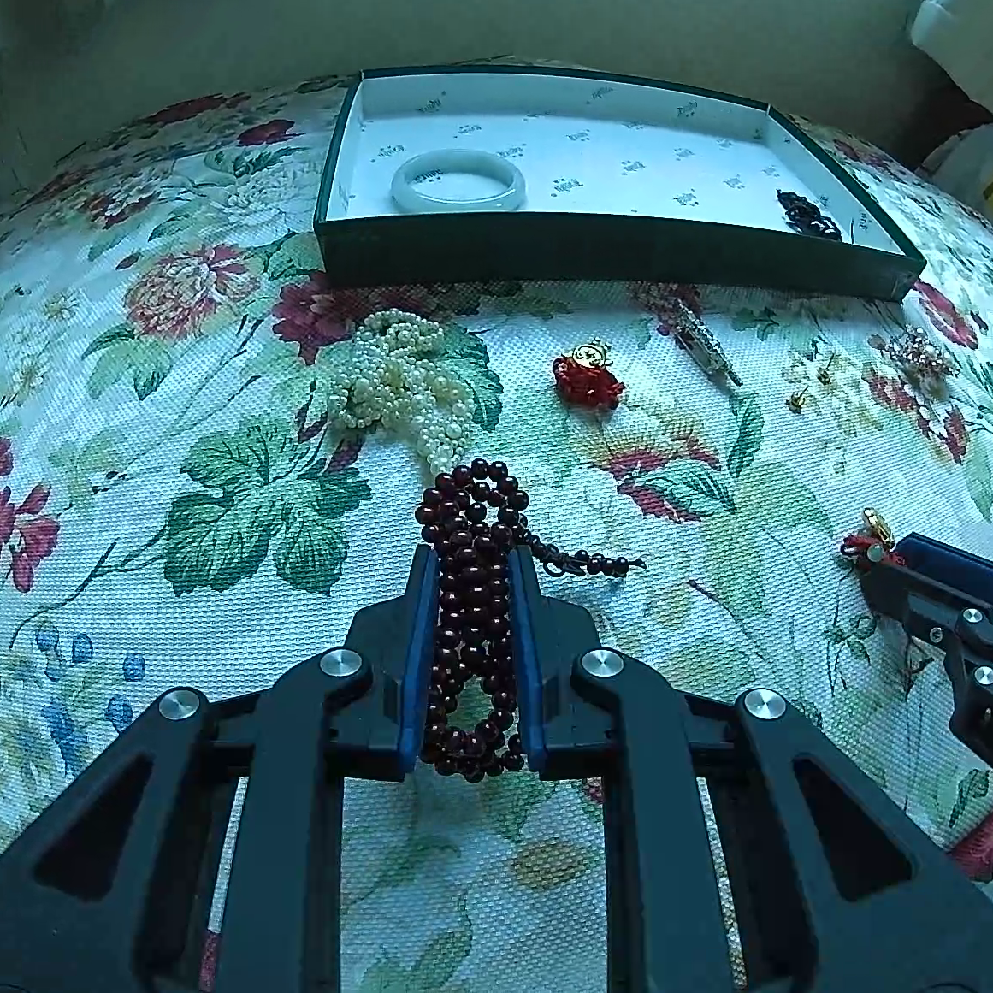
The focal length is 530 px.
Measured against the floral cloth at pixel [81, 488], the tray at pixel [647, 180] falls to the right in the image.
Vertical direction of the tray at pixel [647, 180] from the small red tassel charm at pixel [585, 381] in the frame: up
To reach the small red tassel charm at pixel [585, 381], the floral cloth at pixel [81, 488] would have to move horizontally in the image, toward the right.
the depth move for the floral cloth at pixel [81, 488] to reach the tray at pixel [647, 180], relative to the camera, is farther
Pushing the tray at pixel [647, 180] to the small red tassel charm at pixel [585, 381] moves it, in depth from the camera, closer
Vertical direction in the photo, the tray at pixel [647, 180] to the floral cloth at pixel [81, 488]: down.
